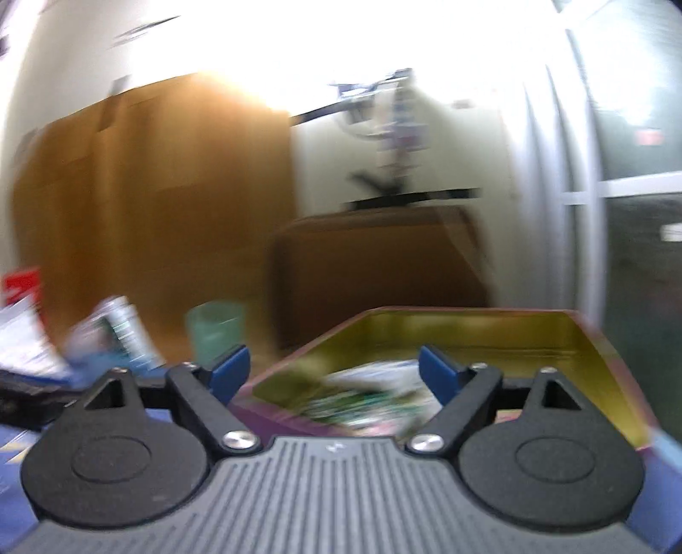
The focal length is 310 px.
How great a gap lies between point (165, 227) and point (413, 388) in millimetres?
493

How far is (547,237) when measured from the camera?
49.3 cm

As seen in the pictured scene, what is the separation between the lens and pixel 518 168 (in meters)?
0.512

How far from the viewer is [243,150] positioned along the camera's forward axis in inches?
20.13

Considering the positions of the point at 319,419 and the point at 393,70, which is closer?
the point at 319,419

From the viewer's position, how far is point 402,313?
0.467 meters

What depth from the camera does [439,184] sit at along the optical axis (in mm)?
527

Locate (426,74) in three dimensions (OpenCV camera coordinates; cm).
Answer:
(18.2, -38.4, 50.8)

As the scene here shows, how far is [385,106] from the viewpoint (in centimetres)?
46.6

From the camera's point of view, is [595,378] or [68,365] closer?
[595,378]

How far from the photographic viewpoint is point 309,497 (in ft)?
0.138

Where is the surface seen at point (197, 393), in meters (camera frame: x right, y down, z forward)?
(-0.034, 0.030, 0.072)

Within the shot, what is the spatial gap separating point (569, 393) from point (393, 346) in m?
0.425

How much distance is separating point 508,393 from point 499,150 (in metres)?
0.590

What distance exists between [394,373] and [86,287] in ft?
2.098

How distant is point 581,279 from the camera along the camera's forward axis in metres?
0.427

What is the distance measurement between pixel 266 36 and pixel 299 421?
0.650 metres

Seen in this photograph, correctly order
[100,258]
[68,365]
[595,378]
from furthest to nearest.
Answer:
1. [100,258]
2. [68,365]
3. [595,378]

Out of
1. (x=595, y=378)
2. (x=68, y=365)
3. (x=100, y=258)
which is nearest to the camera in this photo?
(x=595, y=378)

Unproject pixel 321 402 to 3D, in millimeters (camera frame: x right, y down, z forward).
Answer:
(-11, 132, 308)

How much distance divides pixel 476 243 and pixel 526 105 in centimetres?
30.5

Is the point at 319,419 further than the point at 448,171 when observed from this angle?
No

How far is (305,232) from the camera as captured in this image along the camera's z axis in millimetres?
507
